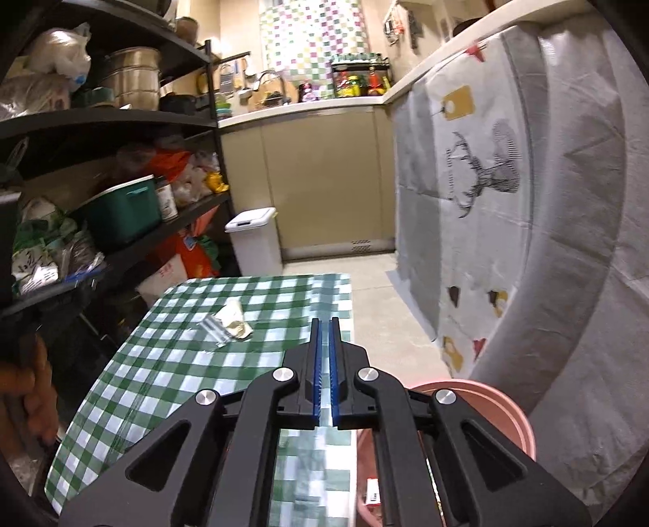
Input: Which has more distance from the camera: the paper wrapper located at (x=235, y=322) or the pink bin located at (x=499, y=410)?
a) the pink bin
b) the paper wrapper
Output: b)
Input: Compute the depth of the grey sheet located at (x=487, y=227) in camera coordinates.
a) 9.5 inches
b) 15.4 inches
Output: b)
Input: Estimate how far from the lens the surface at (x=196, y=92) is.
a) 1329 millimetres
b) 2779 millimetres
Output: a)
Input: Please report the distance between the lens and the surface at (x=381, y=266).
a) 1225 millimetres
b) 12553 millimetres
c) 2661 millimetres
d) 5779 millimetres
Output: a)
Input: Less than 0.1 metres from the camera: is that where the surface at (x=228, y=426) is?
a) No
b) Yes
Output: b)
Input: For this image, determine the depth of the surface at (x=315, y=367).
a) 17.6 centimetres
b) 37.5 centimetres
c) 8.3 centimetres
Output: c)
